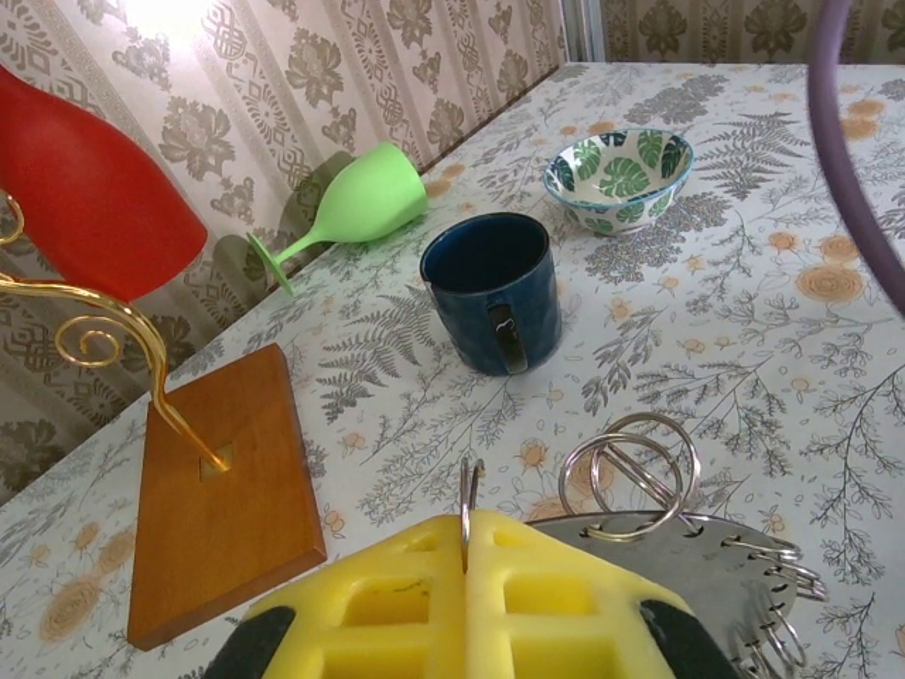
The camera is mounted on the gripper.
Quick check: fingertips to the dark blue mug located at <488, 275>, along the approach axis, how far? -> about 32.7 centimetres
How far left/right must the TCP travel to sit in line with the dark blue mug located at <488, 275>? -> right by 2.0 centimetres
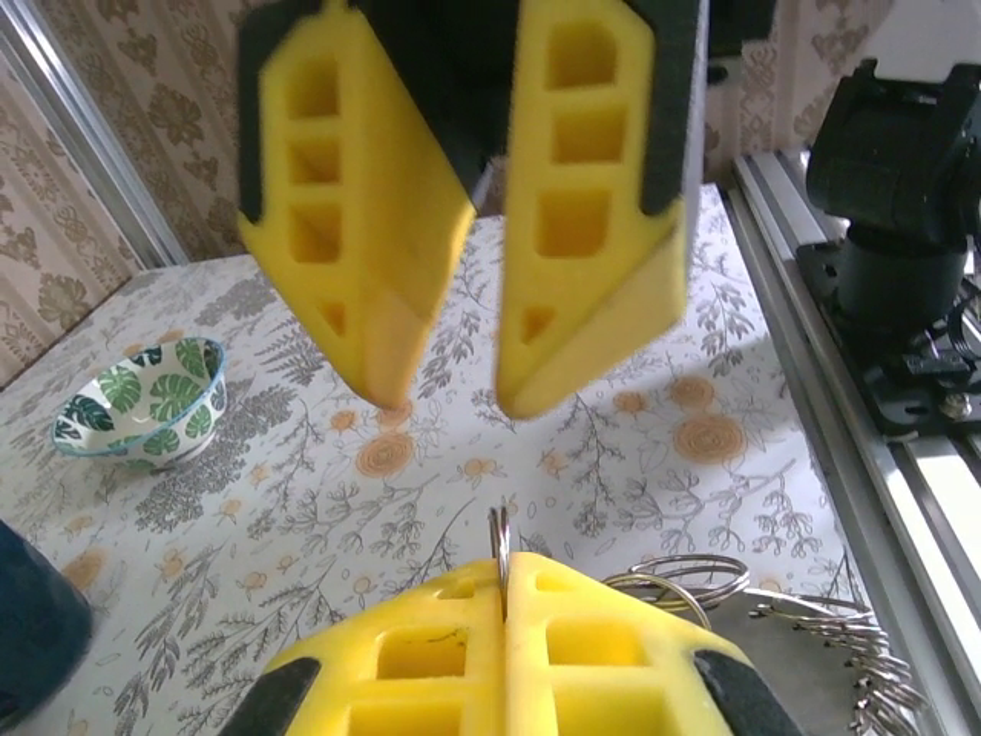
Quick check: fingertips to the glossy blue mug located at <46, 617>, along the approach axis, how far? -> about 14.6 centimetres
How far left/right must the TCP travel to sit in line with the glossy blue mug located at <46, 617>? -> left by 23.1 centimetres
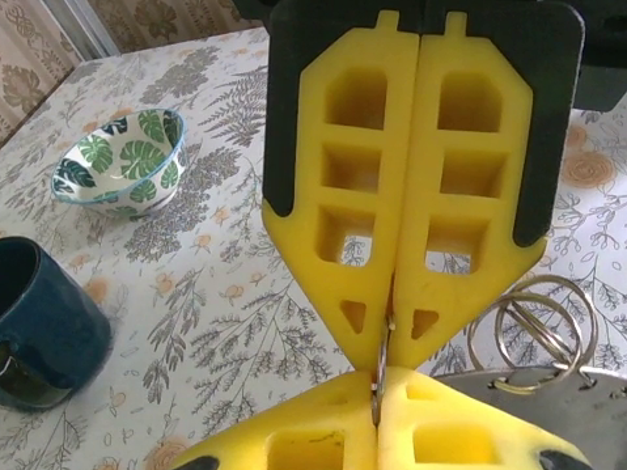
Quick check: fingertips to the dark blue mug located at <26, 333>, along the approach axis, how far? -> about 16.3 centimetres
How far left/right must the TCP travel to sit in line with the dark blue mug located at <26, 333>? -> left by 20.2 centimetres
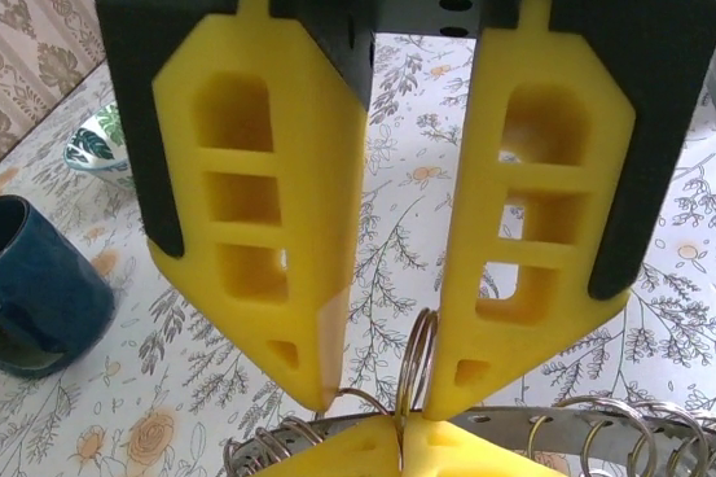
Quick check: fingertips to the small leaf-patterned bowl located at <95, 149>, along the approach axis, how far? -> about 36.0 centimetres
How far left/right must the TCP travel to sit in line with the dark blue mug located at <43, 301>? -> left by 20.8 centimetres
